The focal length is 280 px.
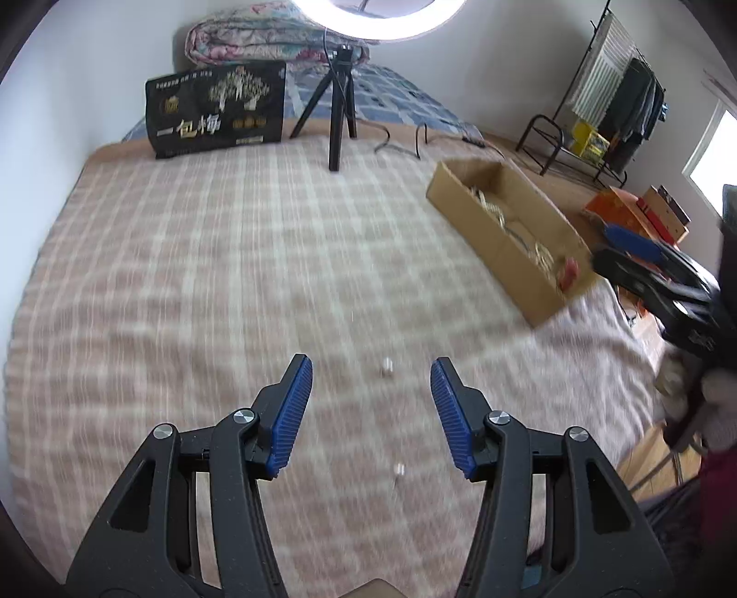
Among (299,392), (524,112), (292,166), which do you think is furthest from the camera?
(524,112)

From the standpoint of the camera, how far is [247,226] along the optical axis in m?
0.296

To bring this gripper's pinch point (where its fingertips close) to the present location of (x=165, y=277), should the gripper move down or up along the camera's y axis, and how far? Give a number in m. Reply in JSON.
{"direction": "up", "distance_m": 0.048}

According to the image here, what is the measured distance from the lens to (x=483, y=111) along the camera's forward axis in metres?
1.643

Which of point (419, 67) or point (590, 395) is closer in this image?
point (590, 395)

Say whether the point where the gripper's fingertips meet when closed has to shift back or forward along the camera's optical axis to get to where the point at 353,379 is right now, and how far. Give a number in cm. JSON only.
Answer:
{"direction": "forward", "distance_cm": 9.5}

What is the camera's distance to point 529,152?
1692mm

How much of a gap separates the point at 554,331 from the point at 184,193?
0.517m

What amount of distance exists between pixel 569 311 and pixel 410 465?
318mm

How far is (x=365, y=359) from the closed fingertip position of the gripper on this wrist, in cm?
11.0

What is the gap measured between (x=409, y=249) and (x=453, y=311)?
90 mm

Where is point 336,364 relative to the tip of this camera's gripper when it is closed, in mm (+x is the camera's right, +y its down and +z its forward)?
(-27, 27, 99)

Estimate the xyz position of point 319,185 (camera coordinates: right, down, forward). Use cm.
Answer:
(-6.9, -14.3, 36.8)

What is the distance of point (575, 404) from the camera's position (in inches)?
9.85

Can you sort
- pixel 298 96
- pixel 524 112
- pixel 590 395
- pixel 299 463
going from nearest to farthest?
pixel 299 463
pixel 590 395
pixel 298 96
pixel 524 112

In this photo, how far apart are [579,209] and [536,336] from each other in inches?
70.00

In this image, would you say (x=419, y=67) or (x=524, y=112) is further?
(x=524, y=112)

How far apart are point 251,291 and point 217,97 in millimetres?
333

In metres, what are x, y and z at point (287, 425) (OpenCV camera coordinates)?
(-0.027, 0.044, 0.082)

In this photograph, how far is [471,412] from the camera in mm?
81

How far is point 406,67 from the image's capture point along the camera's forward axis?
130.1 centimetres

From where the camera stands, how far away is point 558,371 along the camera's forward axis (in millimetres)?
272

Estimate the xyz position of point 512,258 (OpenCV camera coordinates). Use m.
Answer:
(0.166, -0.037, 0.299)

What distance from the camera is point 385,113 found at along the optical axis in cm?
65.9

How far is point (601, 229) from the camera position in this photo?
129.8 cm

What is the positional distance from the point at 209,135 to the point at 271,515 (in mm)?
496

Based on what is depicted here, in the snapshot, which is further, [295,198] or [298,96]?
[298,96]
